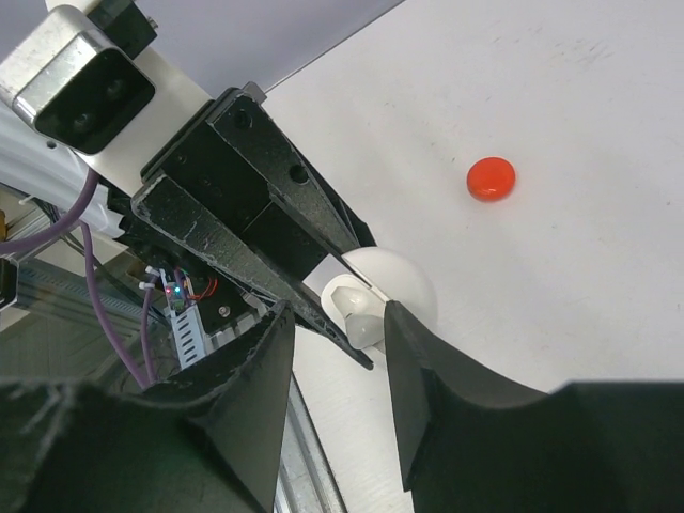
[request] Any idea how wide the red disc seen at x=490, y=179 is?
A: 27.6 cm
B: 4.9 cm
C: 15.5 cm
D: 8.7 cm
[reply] B
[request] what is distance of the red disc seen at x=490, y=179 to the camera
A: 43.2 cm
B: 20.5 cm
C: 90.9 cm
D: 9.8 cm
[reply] A
